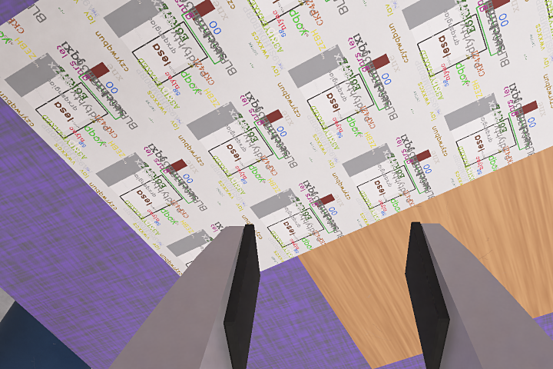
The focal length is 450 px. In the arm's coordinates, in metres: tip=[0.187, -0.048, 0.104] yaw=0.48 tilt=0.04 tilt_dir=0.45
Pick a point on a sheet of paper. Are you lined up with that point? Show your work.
Sheet of paper: at (290, 107)
Going straight down, the gripper lands at: (312, 58)
Gap right in the image ~ -0.013 m
Gap up in the image ~ -0.028 m
Image right, in the arm's axes = (cos(yaw), sin(yaw)) = (cos(0.48), sin(0.48)) = (0.887, 0.462)
Image up, in the arm's axes = (-sin(yaw), cos(yaw)) = (-0.462, 0.887)
Move = gap right * image right + gap up * image up = -0.013 * (0.887, 0.462) + (-0.028) * (-0.462, 0.887) = (0.001, -0.031) m
Target = tip + move = (0.187, -0.048) + (0.001, -0.031) = (0.188, -0.079) m
Distance to move = sqrt(0.001**2 + (-0.031)**2) = 0.031 m
Lined up (within 0.02 m)? 0.031 >= 0.02, so no
